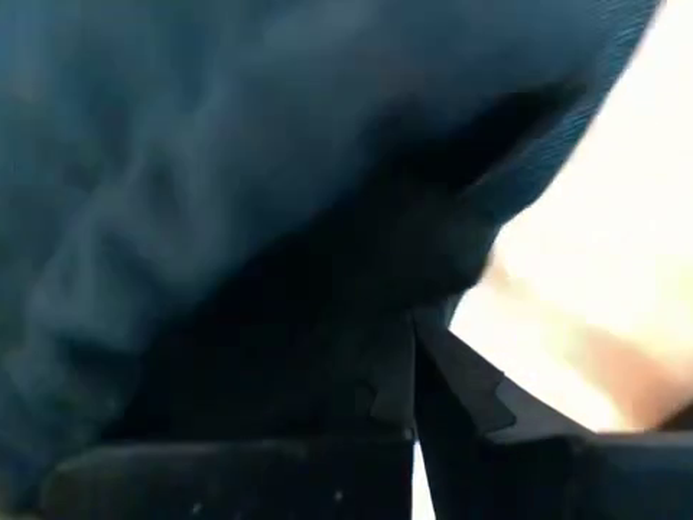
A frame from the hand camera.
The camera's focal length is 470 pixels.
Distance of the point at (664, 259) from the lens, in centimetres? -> 14.8cm
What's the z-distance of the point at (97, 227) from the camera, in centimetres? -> 17.8cm
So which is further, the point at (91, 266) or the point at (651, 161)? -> The point at (91, 266)
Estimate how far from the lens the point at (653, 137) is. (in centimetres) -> 13.4cm
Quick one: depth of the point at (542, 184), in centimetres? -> 14.3cm
